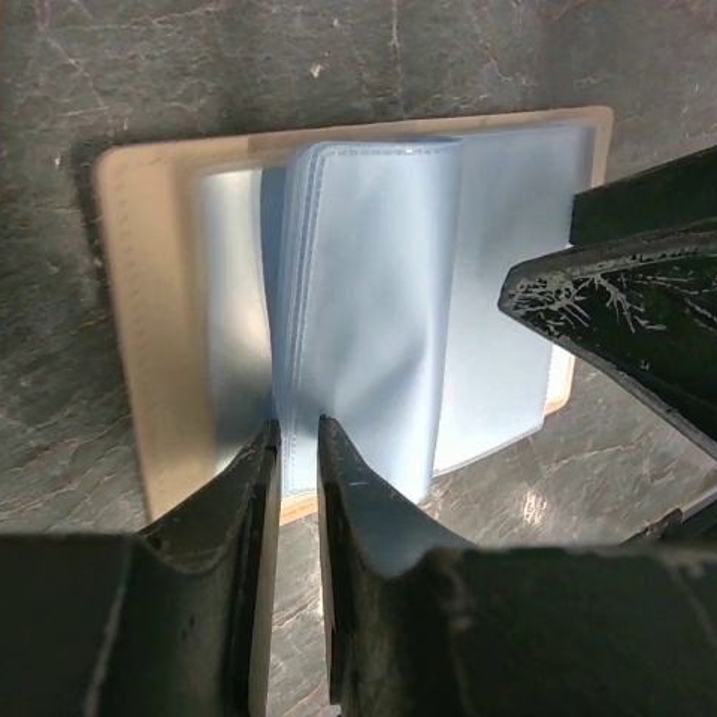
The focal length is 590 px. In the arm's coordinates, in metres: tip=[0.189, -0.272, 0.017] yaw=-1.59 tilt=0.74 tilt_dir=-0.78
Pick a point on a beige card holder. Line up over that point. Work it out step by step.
Beige card holder: pixel (144, 182)
Spot straight below the gripper: (292, 434)
Gap right in the picture: about -0.031 m
Gap up in the picture: about 0.063 m
Picture right, in the arm's axes = (cos(yaw), sin(yaw)) = (cos(-1.59), sin(-1.59)) = (-0.019, -1.000)
Picture up, in the arm's axes = (-sin(yaw), cos(yaw)) = (1.000, -0.019)
Move = gap right * picture right + gap up * picture up = -0.031 * (-0.019, -1.000) + 0.063 * (1.000, -0.019) = (0.064, 0.030) m
Target = tip + move = (0.189, -0.272) + (0.064, 0.030) = (0.253, -0.242) m
Length of the move = sqrt(0.064^2 + 0.030^2) = 0.071 m
Lined up to begin with (within 0.02 m)? 0.071 >= 0.02, so no
